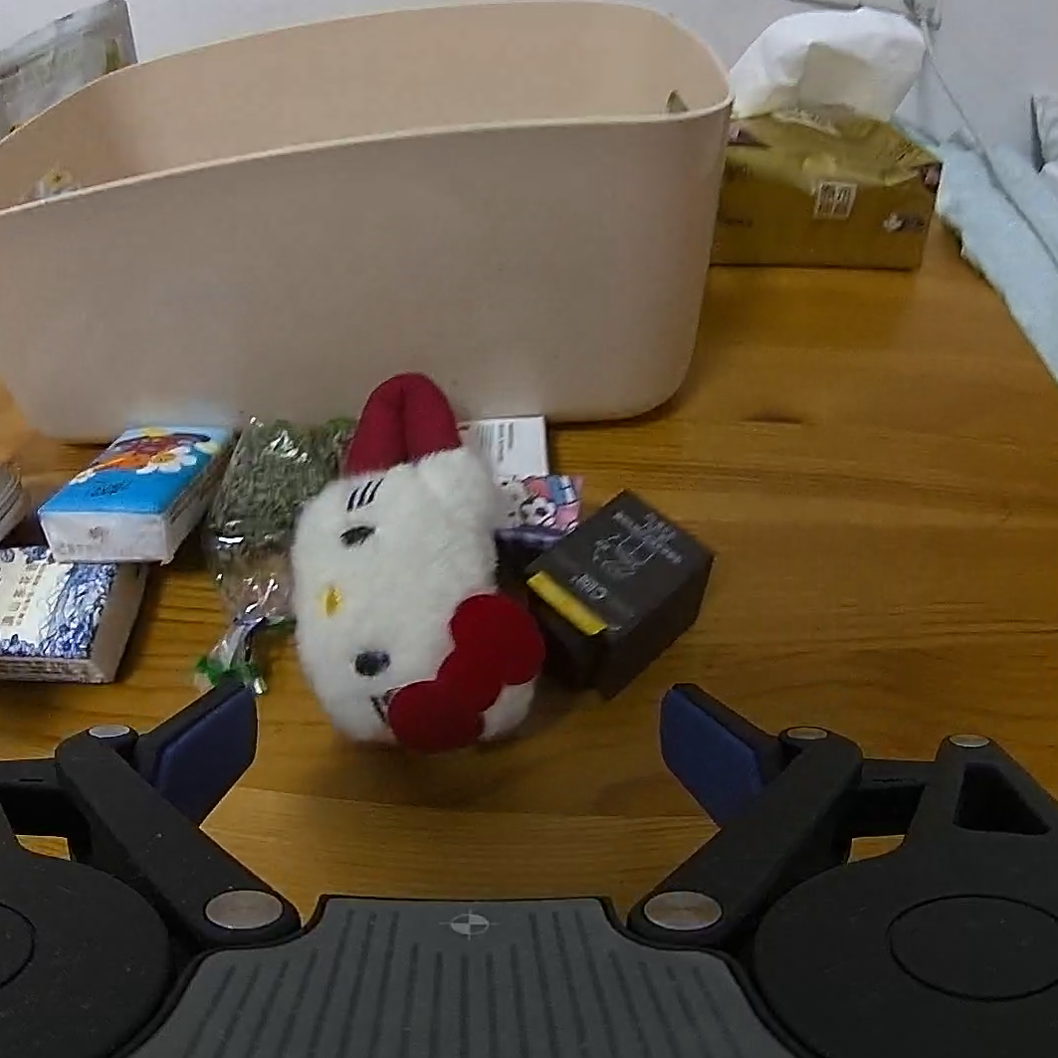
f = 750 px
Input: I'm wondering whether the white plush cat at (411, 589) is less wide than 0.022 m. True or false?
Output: false
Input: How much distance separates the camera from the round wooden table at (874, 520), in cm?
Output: about 22.2 cm
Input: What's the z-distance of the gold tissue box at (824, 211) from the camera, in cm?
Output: about 29.3 cm
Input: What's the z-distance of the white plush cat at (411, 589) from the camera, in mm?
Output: about 162 mm
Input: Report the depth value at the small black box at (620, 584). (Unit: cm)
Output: about 18.0 cm
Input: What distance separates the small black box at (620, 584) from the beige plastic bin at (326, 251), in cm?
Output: about 11.8 cm
